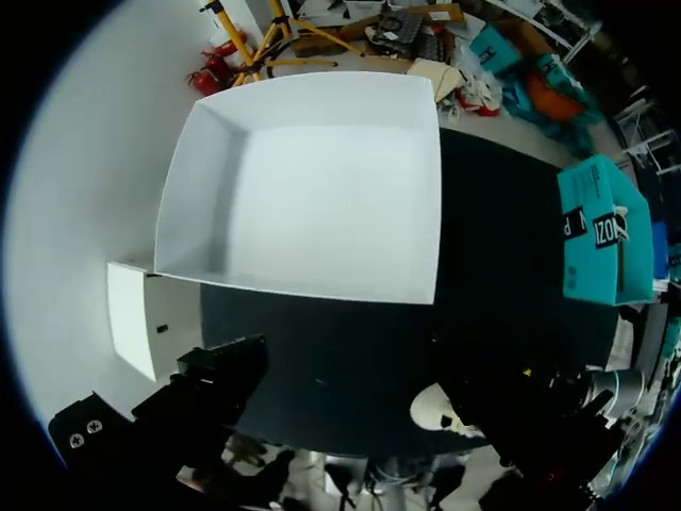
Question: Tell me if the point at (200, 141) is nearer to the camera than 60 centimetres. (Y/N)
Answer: Y

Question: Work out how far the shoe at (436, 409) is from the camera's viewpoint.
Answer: 29.1 centimetres

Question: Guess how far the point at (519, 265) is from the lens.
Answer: 33.2 centimetres

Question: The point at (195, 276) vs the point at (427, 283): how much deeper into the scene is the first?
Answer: 4.0 centimetres

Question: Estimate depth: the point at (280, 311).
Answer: 36.6 centimetres

